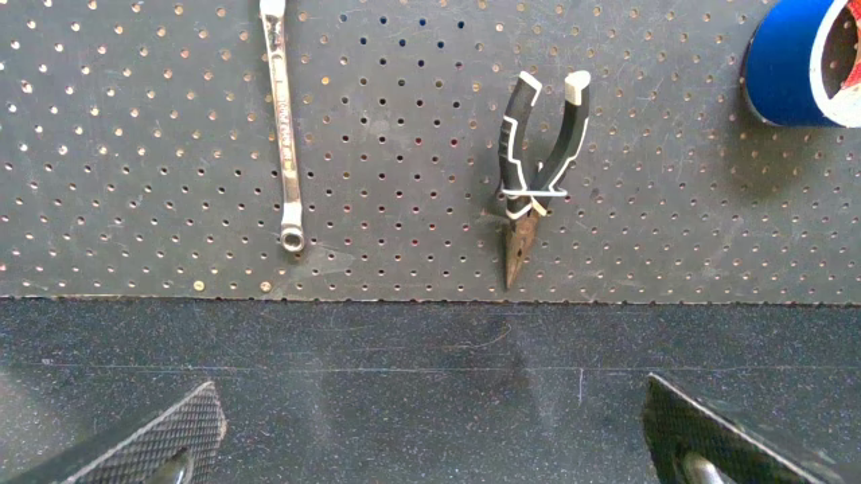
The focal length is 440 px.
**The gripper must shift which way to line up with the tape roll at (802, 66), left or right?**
right

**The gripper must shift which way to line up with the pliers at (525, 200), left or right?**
right

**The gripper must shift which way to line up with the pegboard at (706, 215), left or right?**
right

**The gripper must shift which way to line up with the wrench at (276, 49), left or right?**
left

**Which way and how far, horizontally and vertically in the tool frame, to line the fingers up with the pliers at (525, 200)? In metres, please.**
right: 0.057, down: 0.034

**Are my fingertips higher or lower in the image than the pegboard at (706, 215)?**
lower

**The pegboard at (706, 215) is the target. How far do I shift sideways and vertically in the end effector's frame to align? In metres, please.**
right: 0.212, down: 0.061

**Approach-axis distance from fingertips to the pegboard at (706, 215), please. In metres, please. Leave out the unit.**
0.264

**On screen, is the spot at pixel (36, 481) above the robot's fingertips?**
nope

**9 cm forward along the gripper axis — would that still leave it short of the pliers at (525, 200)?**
yep

